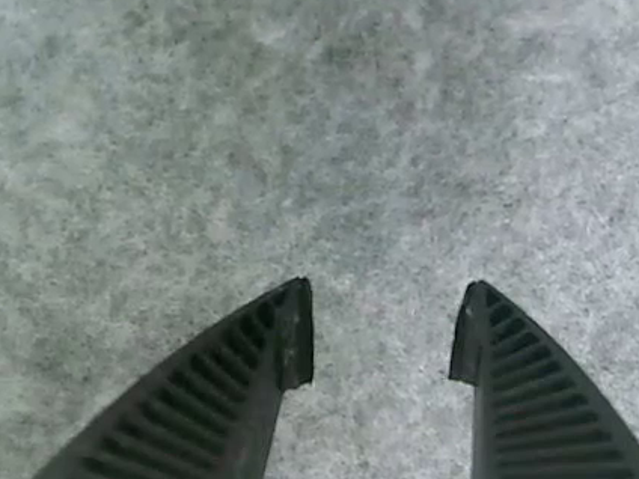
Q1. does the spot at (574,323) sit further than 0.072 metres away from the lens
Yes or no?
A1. Yes.

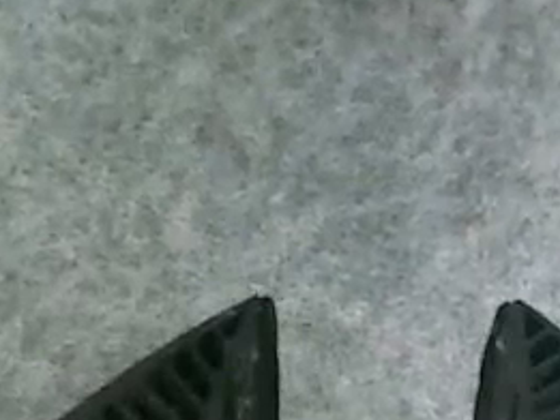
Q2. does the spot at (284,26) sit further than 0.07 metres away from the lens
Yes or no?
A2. Yes.

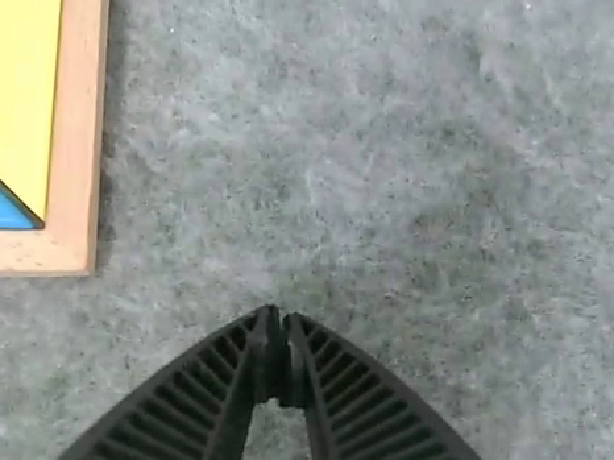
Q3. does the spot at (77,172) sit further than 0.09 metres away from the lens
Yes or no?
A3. Yes.

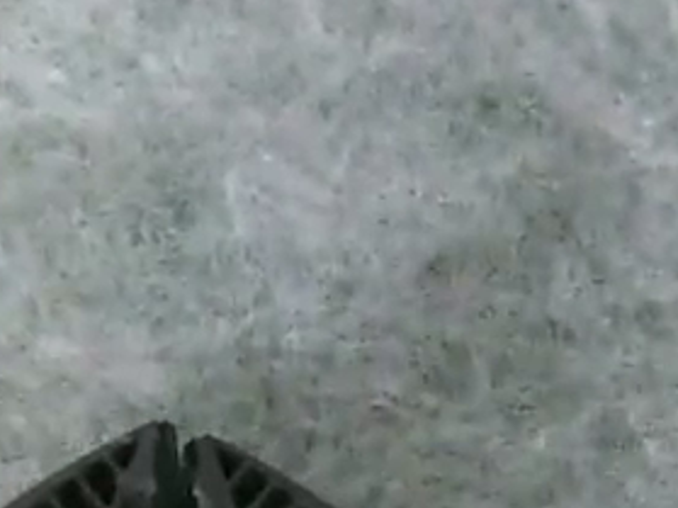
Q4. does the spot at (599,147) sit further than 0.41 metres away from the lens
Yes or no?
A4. No.

